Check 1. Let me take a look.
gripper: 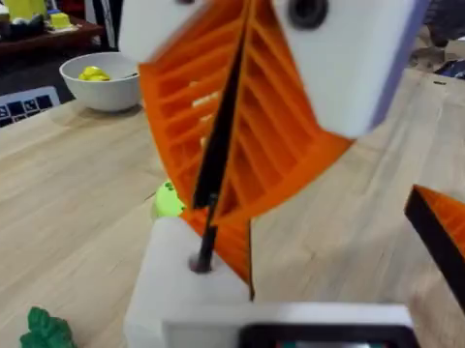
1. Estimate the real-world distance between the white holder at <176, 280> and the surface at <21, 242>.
35.2 cm
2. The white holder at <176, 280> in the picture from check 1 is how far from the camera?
10.4 cm
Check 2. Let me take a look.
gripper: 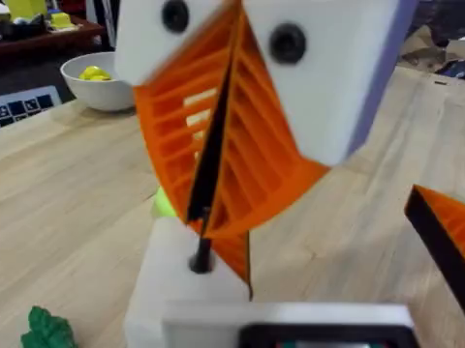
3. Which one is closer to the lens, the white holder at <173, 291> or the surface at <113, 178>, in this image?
the white holder at <173, 291>
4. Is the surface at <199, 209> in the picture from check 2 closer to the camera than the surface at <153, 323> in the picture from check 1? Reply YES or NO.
NO
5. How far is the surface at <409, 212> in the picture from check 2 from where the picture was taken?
16.3 cm
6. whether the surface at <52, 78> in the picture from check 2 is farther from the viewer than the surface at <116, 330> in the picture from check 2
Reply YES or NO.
YES
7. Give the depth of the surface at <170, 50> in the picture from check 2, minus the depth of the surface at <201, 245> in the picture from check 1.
2.3 cm
